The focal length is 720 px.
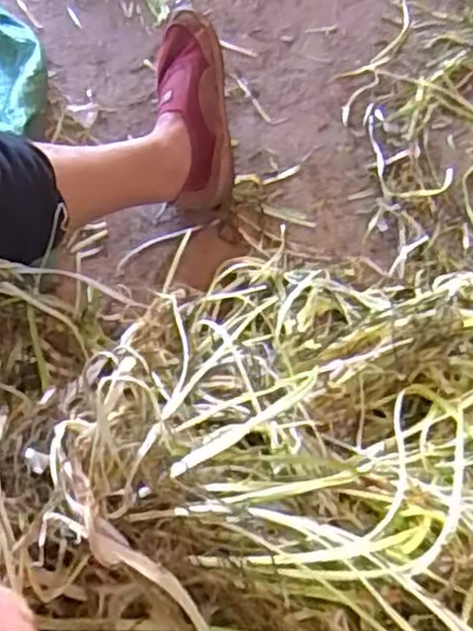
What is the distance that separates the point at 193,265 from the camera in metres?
0.808

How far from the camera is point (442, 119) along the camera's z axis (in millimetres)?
923

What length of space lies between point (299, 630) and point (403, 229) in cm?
45.1

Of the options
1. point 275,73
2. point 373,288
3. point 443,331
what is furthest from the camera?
point 275,73

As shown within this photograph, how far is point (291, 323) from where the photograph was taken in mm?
720

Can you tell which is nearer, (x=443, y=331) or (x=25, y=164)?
(x=25, y=164)

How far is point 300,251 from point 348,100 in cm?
26.0

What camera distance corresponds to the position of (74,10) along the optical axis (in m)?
0.988

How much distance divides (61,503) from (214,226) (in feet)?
1.410

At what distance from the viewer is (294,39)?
3.222ft

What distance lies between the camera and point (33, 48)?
859mm

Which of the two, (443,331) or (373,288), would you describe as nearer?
(443,331)

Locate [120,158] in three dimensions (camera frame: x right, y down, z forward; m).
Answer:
(-0.113, -0.153, 0.682)

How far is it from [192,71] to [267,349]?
1.057 feet

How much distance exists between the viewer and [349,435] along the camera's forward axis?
2.195 ft

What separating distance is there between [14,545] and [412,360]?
0.399 meters

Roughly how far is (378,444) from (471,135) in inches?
17.77

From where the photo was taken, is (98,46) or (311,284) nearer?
(311,284)

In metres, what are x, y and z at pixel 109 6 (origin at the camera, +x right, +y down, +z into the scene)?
(-0.186, -0.453, 0.999)

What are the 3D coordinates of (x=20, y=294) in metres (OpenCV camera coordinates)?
(-0.176, -0.017, 0.580)

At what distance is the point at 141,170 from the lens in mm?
693

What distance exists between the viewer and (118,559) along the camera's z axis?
44.5cm

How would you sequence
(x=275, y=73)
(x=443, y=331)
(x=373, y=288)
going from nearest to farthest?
1. (x=443, y=331)
2. (x=373, y=288)
3. (x=275, y=73)
